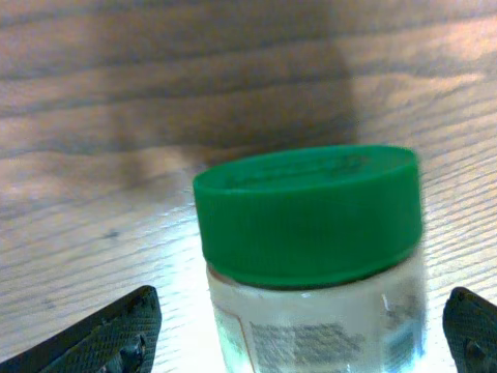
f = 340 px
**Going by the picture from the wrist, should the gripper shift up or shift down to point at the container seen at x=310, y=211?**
up

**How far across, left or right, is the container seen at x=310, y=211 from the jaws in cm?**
0.3 right

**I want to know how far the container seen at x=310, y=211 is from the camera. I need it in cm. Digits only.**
7.3

